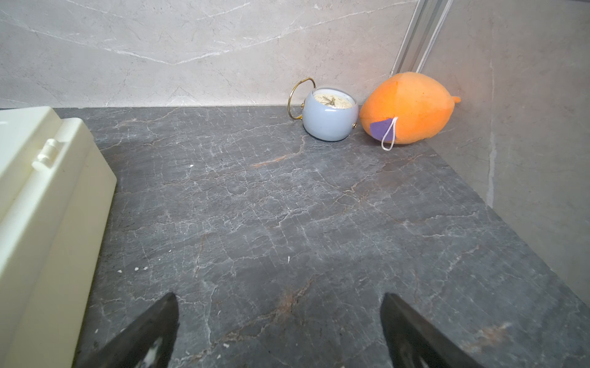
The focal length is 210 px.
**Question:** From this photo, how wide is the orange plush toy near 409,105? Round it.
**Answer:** About 10 centimeters.

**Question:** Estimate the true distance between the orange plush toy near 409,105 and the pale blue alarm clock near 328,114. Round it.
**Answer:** About 10 centimeters.

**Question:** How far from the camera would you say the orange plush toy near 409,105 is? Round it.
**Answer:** About 27 centimeters.

